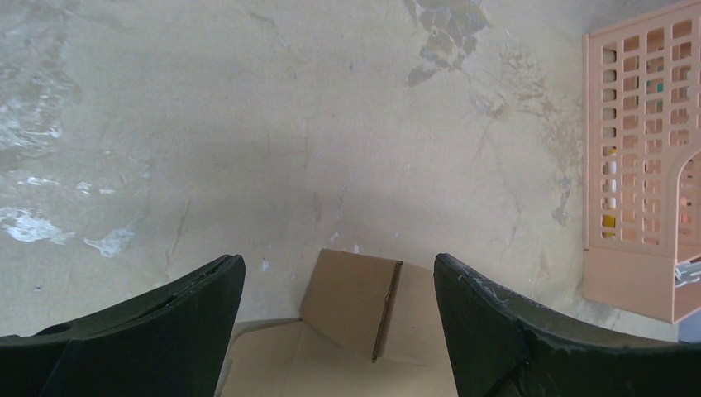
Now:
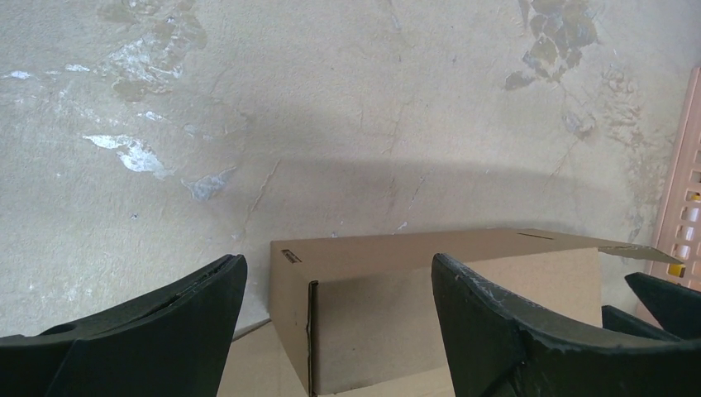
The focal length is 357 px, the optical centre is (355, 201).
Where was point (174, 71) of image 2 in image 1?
[51, 131]
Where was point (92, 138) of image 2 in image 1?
out of view
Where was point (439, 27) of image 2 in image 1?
[329, 38]
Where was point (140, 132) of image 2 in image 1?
[25, 201]
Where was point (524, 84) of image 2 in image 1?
[427, 77]
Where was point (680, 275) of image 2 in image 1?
[613, 226]
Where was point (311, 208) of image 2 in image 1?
[233, 239]
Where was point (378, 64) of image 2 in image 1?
[273, 84]
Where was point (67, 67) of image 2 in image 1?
out of view
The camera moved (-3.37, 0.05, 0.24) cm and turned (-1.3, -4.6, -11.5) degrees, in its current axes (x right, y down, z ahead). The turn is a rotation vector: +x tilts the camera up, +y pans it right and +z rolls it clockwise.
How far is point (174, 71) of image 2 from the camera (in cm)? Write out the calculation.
Match in image 1: (51, 131)
Lens distortion: small
With the camera's turn undone = (51, 131) rotated by (1.3, 4.6, 11.5) degrees = (115, 74)
Shift in x = 115 - 174 = -59 px
Pixels from centre = 115 - 355 = -240 px
Depth = (focal length * move right - pixels from centre * move ahead) / shift = (357 * (-3.37) - (-240) * 0.24) / (-59) = (-1203.09 - (-57.6)) / (-59) = -1145.49 / (-59) = 19.4 cm
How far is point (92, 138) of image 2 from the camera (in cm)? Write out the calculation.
Match in image 1: out of view, so can't triangulate
Depth by eye ≈ 17.9 cm
